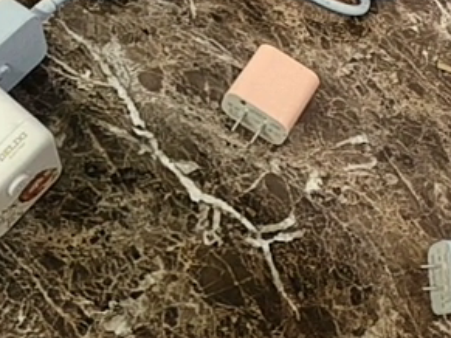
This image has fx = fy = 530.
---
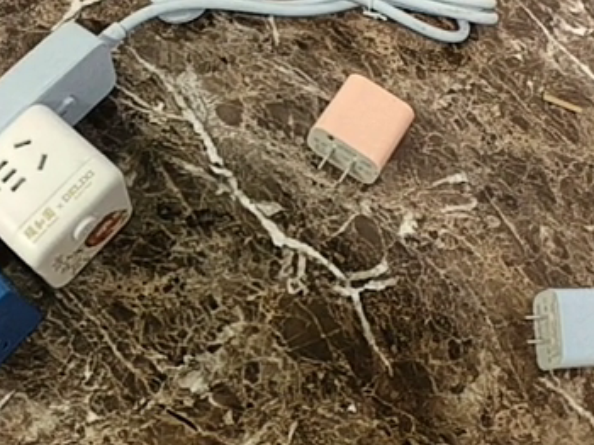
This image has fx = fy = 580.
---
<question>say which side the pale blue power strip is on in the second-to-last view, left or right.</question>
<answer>Left.</answer>
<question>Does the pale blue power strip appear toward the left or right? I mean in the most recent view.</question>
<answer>Left.</answer>
